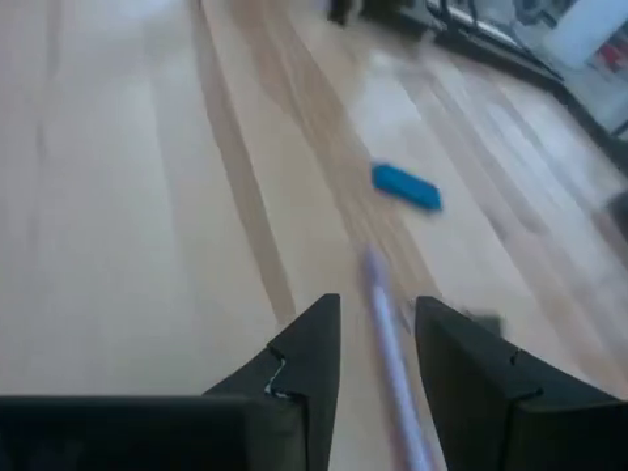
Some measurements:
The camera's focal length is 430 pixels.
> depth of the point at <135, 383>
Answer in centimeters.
13.0 cm, roughly.
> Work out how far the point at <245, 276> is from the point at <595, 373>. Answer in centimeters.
Looks like 21.8 cm.
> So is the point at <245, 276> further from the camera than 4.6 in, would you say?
yes
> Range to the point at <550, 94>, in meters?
0.597 m, roughly.
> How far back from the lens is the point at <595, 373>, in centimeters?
About 24.0 cm.
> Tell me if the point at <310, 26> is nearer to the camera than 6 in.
no
